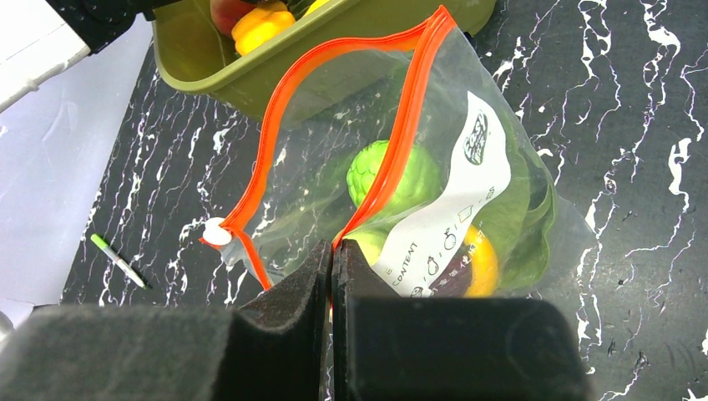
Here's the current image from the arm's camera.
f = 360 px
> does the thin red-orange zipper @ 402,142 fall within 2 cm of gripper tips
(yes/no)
No.
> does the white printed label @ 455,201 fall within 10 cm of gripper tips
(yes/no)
Yes.
